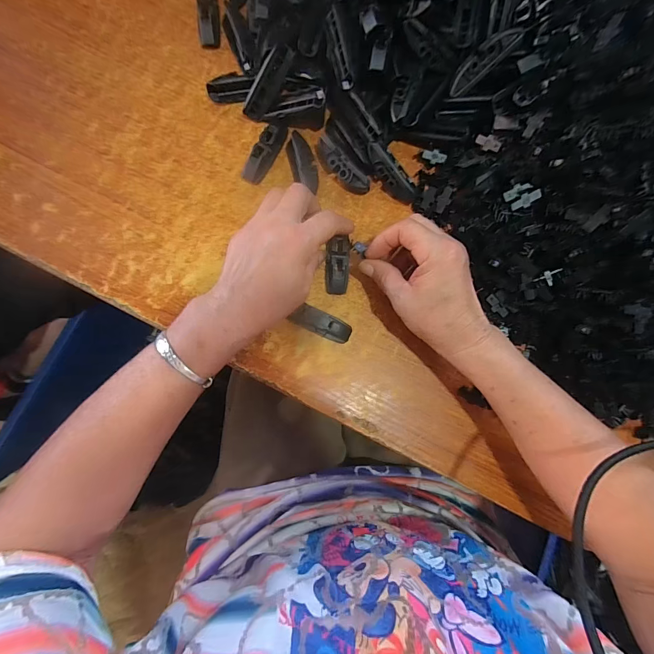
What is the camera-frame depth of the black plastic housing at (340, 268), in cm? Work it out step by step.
Edges: (339, 235), (336, 295)
True size across the line of sight: about 6.1 cm
Apparent size = sqrt((339 - 336)^2 + (295 - 235)^2) = 60 px
Focal length: about 340 px
Depth = focal length * true size / apparent size = 340 * 6.1 / 60 = 34.6 cm
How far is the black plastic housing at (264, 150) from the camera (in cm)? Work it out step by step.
Edges: (279, 125), (248, 183)
True size across the line of sight: about 6.7 cm
Apparent size = sqrt((279 - 248)^2 + (183 - 125)^2) = 66 px
Depth = focal length * true size / apparent size = 340 * 6.7 / 66 = 34.5 cm
